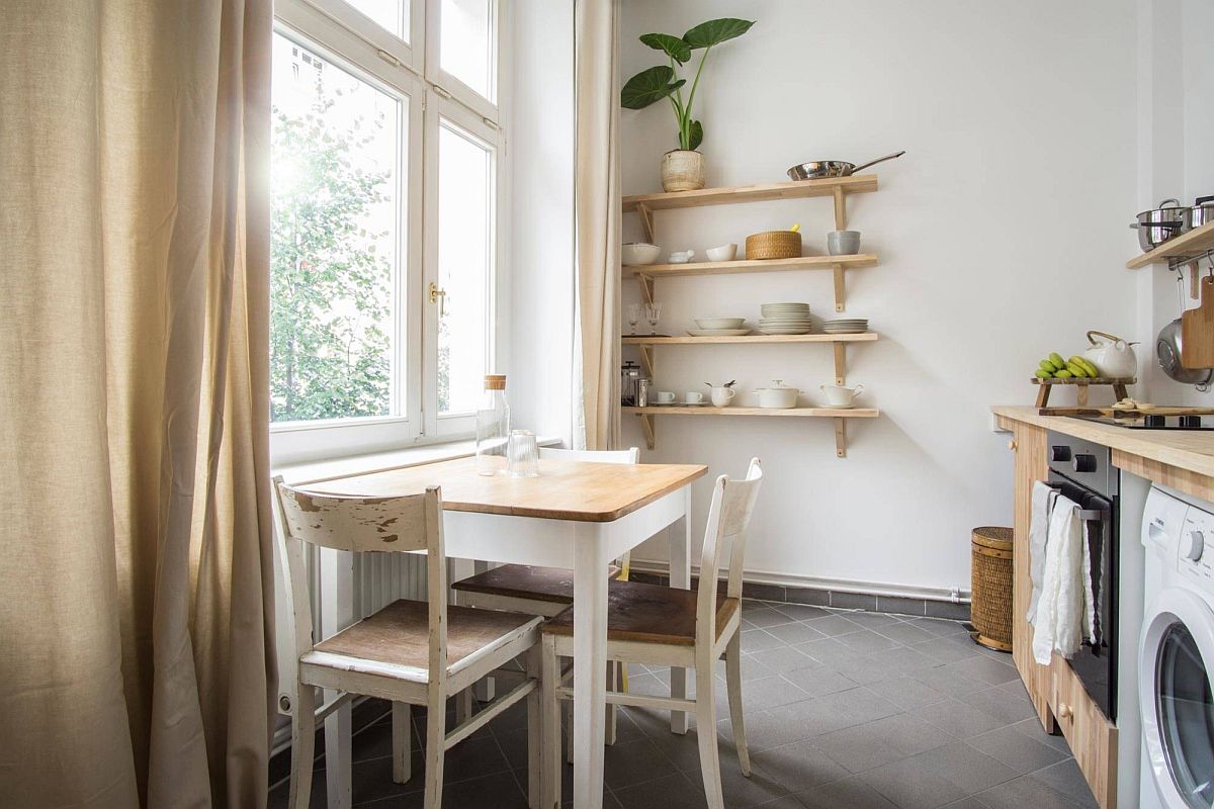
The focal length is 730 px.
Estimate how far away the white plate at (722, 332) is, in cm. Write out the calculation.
Edge pixels: (687, 332), (750, 332)
True span ~ 29.9 cm
Span in pixels = 750 - 687 = 63 px
Distance = focal length * true span / span in pixels = 730 * 29.9 / 63 = 346.5 cm
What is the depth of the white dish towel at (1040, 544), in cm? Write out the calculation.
Edge pixels: (1048, 484), (1026, 619)
True span ~ 36.6 cm
Span in pixels = sqrt((1048 - 1026)**2 + (619 - 484)**2) = 137 px
Distance = focal length * true span / span in pixels = 730 * 36.6 / 137 = 195.0 cm
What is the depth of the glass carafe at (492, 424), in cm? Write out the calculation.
Edge pixels: (492, 374), (492, 475)
True span ~ 28.9 cm
Span in pixels = 475 - 374 = 101 px
Distance = focal length * true span / span in pixels = 730 * 28.9 / 101 = 208.9 cm
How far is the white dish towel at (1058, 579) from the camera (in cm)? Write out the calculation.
Edge pixels: (1050, 492), (1049, 666)
True span ~ 39.8 cm
Span in pixels = sqrt((1050 - 1049)**2 + (666 - 492)**2) = 174 px
Distance = focal length * true span / span in pixels = 730 * 39.8 / 174 = 167.0 cm
